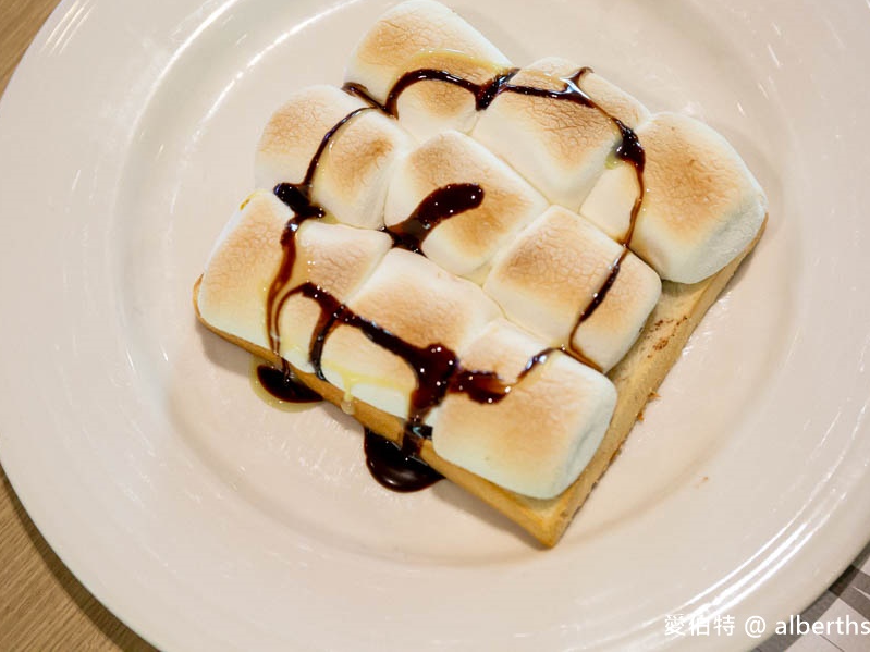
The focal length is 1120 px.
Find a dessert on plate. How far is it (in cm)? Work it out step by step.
Pixel: (479, 258)
Opposite edges: (243, 208), (711, 302)
Apparent size = sqrt((711 - 243)^2 + (302 - 208)^2) = 477 px
Actual size ≈ 12.4 cm
Depth = focal length * actual size / apparent size = 1120 * 12.4 / 477 = 29.1 cm
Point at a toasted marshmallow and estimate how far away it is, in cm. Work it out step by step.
Pixel: (406, 319)
Opposite edges: (337, 385), (462, 279)
Apparent size = sqrt((462 - 337)^2 + (385 - 279)^2) = 164 px
Actual size ≈ 4.1 cm
Depth = focal length * actual size / apparent size = 1120 * 4.1 / 164 = 28.0 cm
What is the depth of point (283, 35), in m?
0.349
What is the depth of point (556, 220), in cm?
28.7
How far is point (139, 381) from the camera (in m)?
0.309
